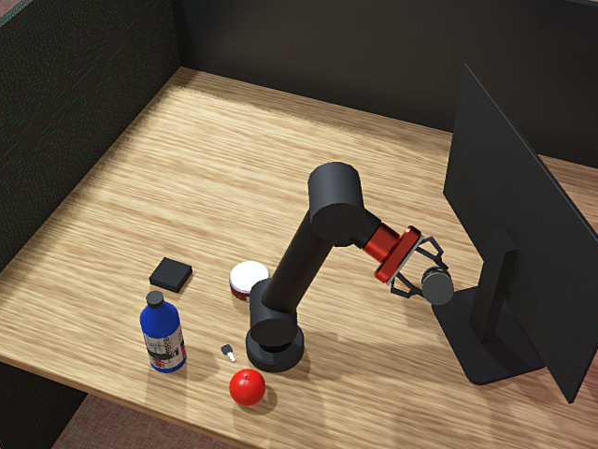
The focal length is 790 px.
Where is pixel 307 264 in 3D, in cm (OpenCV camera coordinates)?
(1.5, 6.6, 130.9)

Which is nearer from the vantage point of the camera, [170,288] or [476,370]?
[476,370]

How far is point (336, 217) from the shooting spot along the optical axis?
121.2 cm

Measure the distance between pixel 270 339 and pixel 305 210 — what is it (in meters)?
0.441

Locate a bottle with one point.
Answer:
(437, 285)

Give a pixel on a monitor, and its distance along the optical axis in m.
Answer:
[521,256], 1.333 m

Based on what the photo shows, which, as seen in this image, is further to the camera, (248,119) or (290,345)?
(248,119)

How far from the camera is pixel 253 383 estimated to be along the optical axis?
1.417 meters

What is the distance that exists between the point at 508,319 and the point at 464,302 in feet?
0.306

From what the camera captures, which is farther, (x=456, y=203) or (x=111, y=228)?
(x=111, y=228)

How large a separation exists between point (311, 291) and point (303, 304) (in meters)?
0.038

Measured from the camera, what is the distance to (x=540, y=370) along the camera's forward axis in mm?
1494

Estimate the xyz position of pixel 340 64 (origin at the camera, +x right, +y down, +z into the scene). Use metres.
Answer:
(0.104, -0.402, 1.972)

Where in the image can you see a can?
[246, 278]

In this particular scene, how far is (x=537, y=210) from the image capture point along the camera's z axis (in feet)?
4.082

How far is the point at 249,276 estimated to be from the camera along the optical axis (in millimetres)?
1620

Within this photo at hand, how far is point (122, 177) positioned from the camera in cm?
188.1

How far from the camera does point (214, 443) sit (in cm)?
208.9

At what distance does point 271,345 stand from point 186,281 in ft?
0.978

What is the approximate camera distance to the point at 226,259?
1.699m
